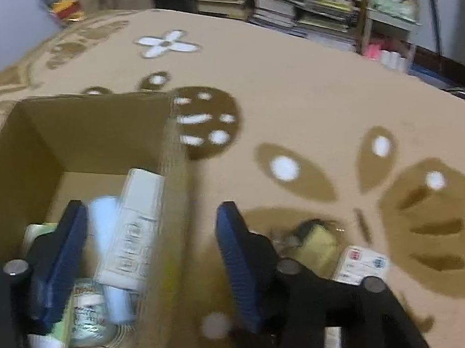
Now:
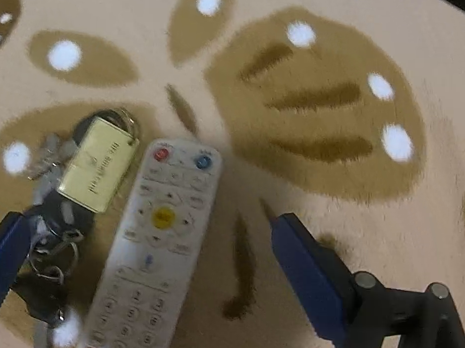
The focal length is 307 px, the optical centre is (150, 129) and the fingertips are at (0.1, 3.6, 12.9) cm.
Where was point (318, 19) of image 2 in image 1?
[446, 168]
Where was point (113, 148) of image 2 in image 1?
[325, 247]
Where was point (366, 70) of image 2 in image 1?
out of view
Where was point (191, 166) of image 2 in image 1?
[372, 265]
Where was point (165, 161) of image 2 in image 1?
[357, 260]
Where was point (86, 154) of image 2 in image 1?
[308, 248]
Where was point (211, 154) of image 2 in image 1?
[383, 259]
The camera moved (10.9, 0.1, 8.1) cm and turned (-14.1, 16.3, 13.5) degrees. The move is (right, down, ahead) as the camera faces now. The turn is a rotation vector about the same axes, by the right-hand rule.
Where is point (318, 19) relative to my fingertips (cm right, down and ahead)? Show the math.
Same point in image 1: (446, 168)
Lens distortion: too large to triangulate
Depth ≈ 20.6 cm
Right of the camera ≈ 13.3 cm
Down from the camera ≈ -8.8 cm
Offset = (right, down, depth) - fingertips = (13.3, -8.8, 20.6) - (0.1, 3.6, 12.9) = (13.2, -12.4, 7.7) cm
Between the fingers? no
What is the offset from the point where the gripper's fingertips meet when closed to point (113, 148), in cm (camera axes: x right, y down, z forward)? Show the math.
Same point in image 1: (325, 247)
Lens distortion: too large to triangulate
Depth ≈ 17.3 cm
Right of the camera = (x - centre x) * depth / focal length = (113 - 150) * 17.3 / 307 = -2.1 cm
Down from the camera = (y - centre y) * depth / focal length = (148 - 129) * 17.3 / 307 = 1.1 cm
Offset = (right, down, depth) - fingertips = (-2.1, 1.1, 17.3) - (0.1, 3.6, 12.9) = (-2.2, -2.5, 4.4) cm
Between the fingers? no
